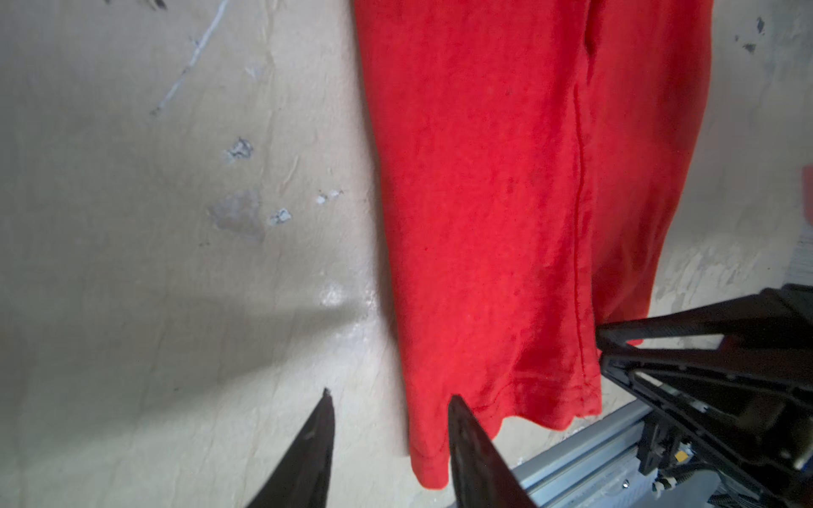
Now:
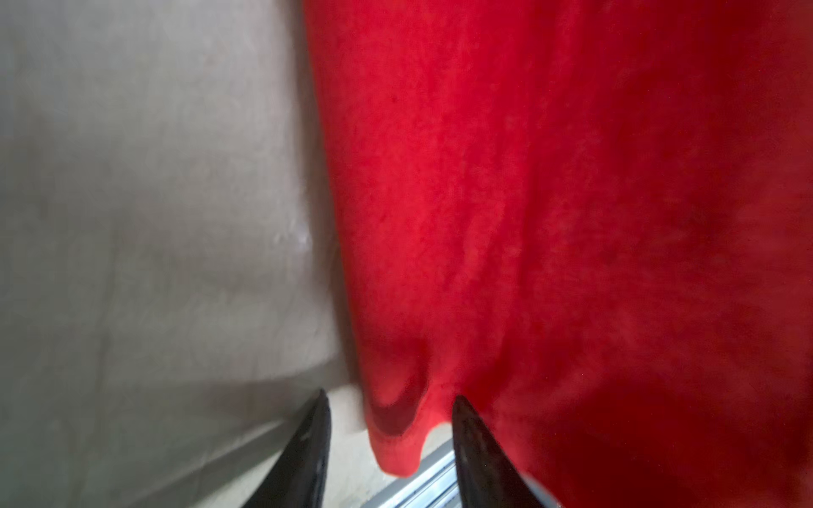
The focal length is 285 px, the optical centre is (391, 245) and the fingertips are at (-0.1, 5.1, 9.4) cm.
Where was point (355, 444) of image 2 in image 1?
[400, 466]
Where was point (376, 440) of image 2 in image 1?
[415, 460]
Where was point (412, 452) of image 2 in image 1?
[443, 466]
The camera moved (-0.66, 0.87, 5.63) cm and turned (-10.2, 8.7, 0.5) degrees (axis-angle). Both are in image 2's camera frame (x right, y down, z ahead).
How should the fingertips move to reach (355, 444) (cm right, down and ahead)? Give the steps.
Match in image 1: (400, 466)
Lens distortion: small, but non-square pixels can throw off triangulation
Depth: about 11.2 cm
Right of the camera: about -1.4 cm
Down from the camera: about 7.3 cm
Offset = (right, down, depth) - fingertips = (-1.4, 7.3, 11.2) - (-0.1, 5.1, 9.4) = (-1.3, 2.2, 1.8) cm
Between the fingers? no
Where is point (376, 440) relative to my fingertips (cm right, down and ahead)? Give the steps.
Match in image 1: (415, 460)
Lens distortion: small
With the camera's turn undone = (415, 460) rotated by (10.2, -8.7, -0.5) degrees = (373, 389)
Shift in y = 389 - 440 = -51 px
Pixels from centre = 389 - 245 = 144 px
Depth = (focal length * move down - pixels from centre * move ahead) / shift = (285 * 0.87 - 144 * 5.63) / (-51) = (247.95 - 810.72) / (-51) = -562.77 / (-51) = 11.0 cm
Right of the camera: about -0.5 cm
Down from the camera: about 7.0 cm
Offset = (right, down, depth) - fingertips = (-0.5, 7.0, 11.0) - (-0.1, 5.1, 9.4) = (-0.4, 1.9, 1.6) cm
Between the fingers? no
